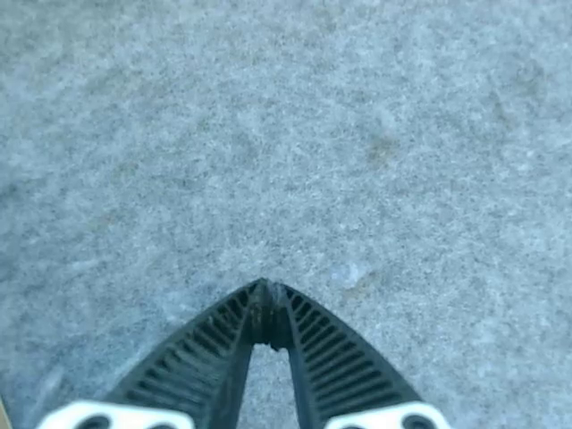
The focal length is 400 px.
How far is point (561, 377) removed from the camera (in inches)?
5.73

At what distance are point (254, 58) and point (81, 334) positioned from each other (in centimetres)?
13.2

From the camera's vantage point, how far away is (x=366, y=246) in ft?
0.52

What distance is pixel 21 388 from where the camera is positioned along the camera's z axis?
0.468 feet

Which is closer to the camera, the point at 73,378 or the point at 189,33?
the point at 73,378

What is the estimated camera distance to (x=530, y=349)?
148 mm

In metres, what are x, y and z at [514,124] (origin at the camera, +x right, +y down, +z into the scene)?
(0.099, -0.036, 0.173)

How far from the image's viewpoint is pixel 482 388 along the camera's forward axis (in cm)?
14.4

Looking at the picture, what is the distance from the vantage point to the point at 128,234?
15.8 cm

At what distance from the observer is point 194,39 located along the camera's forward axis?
0.18 m

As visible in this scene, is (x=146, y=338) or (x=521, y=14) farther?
(x=521, y=14)

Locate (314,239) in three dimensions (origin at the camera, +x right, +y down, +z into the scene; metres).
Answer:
(0.013, 0.012, 0.158)

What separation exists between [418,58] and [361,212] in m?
0.08

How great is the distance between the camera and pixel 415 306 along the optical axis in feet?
0.50

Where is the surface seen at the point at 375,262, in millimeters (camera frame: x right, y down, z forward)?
(36, 20, 156)

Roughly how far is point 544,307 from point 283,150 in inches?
4.57

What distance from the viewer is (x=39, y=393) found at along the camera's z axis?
14.2cm

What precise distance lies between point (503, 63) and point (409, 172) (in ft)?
0.23

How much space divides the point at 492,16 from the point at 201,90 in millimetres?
139

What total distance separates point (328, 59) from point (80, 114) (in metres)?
0.11
